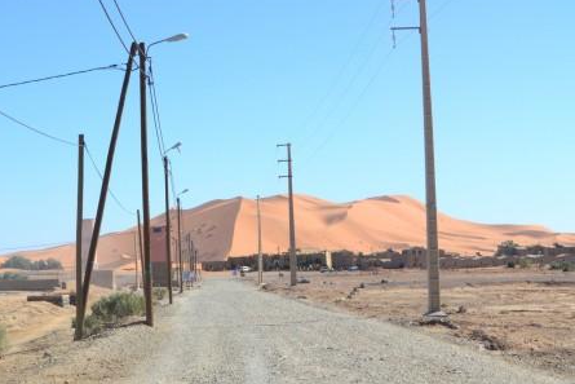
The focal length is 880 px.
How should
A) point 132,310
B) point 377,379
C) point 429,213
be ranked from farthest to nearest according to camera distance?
point 132,310, point 429,213, point 377,379

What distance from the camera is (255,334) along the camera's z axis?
81.5ft

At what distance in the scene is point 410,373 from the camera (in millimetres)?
14949

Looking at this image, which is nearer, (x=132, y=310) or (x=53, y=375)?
(x=53, y=375)

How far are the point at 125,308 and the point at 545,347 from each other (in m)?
22.4

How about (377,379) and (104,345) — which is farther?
(104,345)

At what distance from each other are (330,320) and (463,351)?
1145cm

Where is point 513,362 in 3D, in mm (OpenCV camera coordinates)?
(4293, 3239, 16588)

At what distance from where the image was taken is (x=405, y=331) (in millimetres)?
24591

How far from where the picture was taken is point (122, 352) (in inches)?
821

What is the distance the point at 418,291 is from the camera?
59114 millimetres

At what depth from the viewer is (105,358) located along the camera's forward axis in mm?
19453

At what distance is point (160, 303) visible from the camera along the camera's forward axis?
5074 centimetres

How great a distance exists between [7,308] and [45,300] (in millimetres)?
8498

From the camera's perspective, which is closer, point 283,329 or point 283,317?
point 283,329

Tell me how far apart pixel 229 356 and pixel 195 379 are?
13.2ft

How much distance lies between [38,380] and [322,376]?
17.6ft

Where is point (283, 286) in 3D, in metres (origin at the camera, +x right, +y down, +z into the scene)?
(-0.33, 8.17, 75.92)

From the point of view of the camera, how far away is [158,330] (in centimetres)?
2819

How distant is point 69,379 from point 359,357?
5.68 meters

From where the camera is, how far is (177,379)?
15.0 m

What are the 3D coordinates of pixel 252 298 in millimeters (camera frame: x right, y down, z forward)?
(-2091, 6359, 52656)

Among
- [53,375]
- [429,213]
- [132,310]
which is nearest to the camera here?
[53,375]
